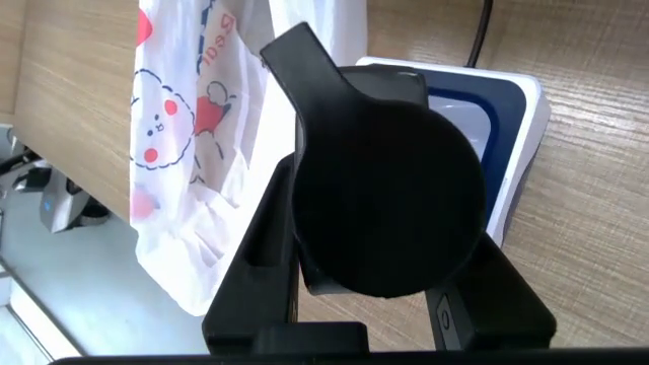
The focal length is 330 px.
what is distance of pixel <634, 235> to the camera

16.0 cm

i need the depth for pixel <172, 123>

25.5 cm

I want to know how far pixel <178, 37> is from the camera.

24.1 cm

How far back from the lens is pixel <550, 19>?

17.8 cm

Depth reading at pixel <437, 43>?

20.5 cm

